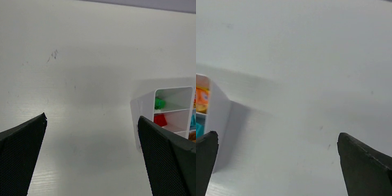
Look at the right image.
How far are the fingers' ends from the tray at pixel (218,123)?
8.4 in
